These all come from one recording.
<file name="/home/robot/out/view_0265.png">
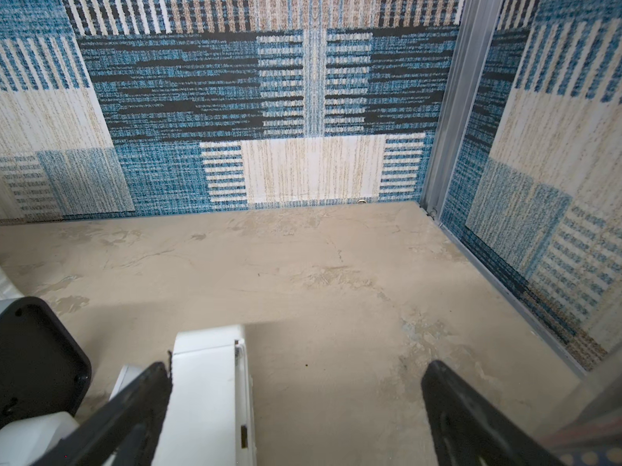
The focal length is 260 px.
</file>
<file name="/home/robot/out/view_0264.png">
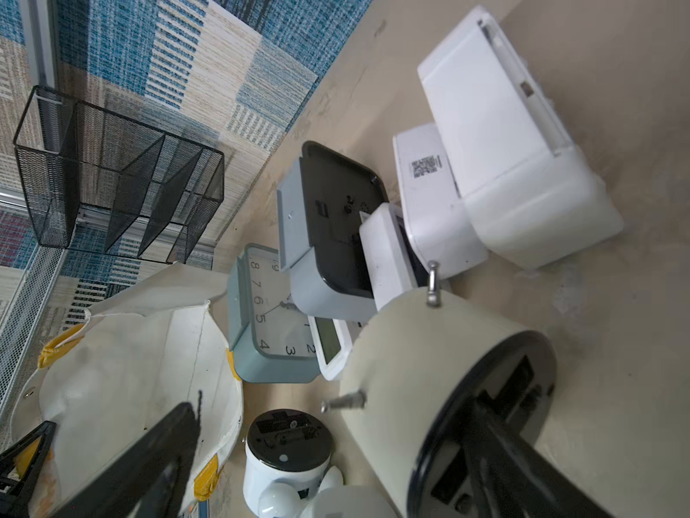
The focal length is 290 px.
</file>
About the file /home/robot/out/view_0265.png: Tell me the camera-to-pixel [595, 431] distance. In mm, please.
roughly 120 millimeters
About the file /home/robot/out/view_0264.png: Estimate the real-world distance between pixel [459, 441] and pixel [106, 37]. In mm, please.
roughly 670 millimeters
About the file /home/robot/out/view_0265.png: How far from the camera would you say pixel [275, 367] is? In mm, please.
roughly 233 millimeters
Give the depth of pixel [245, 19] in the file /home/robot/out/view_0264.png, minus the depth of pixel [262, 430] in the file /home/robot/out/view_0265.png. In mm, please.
259 millimeters
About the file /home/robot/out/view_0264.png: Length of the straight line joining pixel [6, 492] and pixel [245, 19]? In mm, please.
roughly 663 millimeters
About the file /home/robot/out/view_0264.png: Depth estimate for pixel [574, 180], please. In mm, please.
roughly 124 millimeters
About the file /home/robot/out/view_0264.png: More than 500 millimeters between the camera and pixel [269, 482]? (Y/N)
N
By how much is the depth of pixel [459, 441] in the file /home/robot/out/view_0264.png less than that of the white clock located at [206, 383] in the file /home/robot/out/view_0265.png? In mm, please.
62 millimeters
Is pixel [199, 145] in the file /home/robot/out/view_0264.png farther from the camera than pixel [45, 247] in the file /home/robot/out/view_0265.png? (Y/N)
Y
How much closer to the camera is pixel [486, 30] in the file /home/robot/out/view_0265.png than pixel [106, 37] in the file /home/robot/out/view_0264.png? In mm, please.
65 millimeters
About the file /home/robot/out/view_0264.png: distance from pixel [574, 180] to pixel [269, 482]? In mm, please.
roughly 286 millimeters
